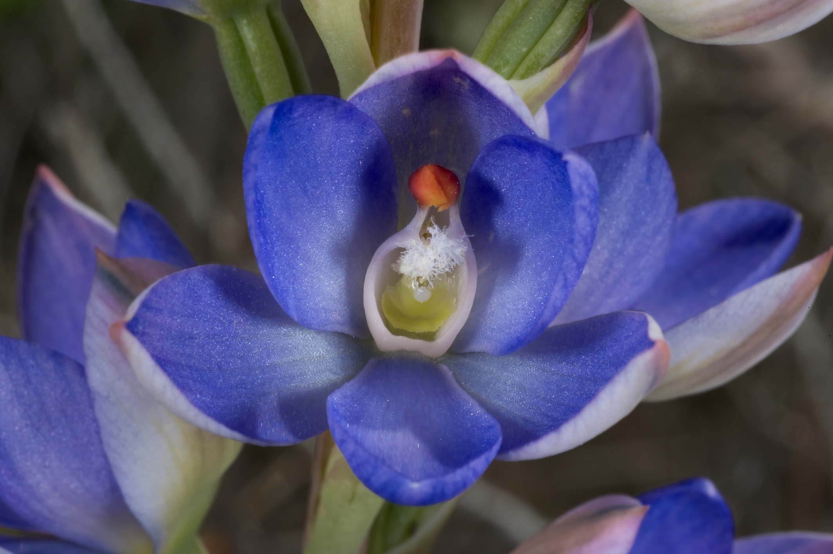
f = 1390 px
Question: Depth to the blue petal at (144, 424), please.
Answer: That's 0.072 m.

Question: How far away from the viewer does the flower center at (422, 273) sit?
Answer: The depth is 0.071 m.

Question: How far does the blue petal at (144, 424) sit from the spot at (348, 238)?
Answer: 0.014 m or so.

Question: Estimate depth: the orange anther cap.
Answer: 0.068 m or so.

